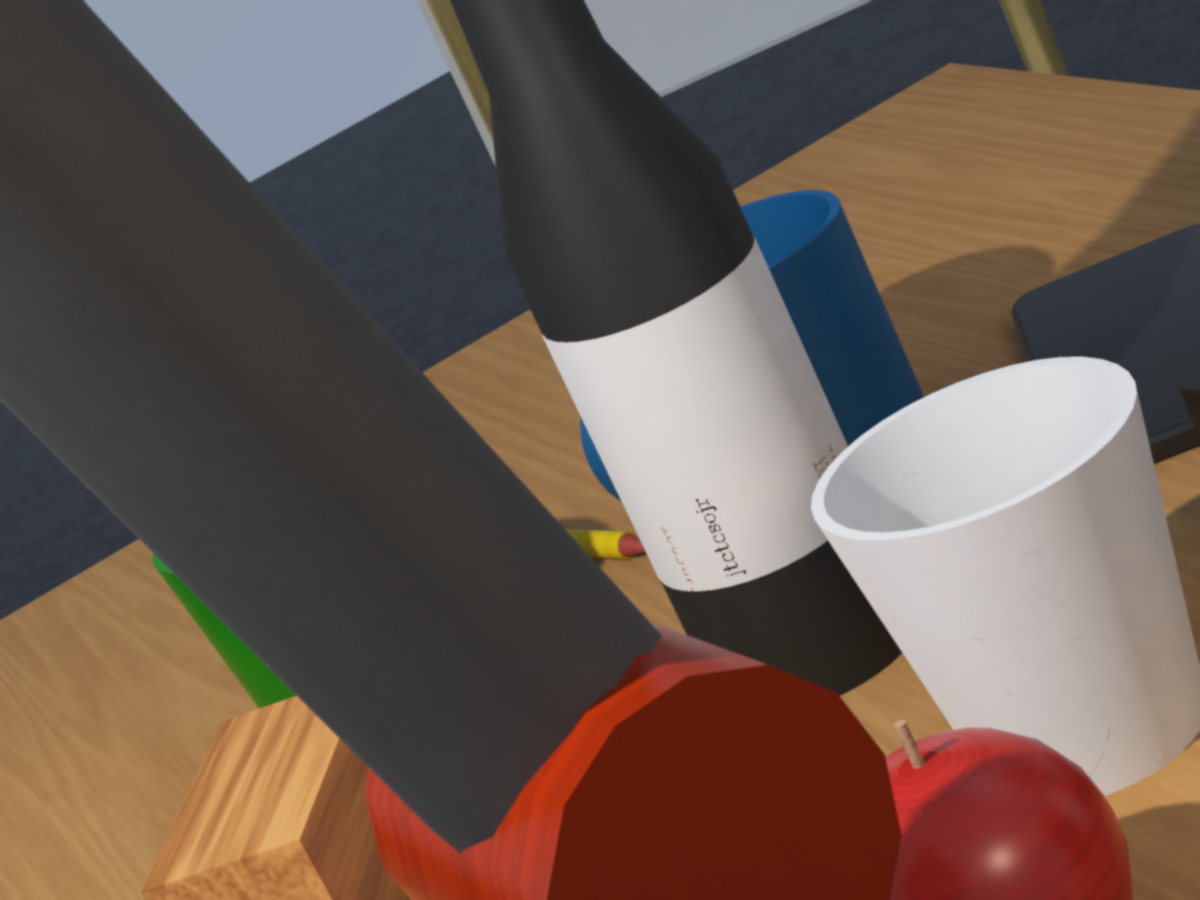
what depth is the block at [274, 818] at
0.71 m
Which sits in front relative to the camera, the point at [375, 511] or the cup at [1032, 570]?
the point at [375, 511]
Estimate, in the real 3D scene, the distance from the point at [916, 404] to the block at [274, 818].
0.18 m
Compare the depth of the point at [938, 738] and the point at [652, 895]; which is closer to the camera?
the point at [652, 895]
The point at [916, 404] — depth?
0.70 m
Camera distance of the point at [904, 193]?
1.10 m
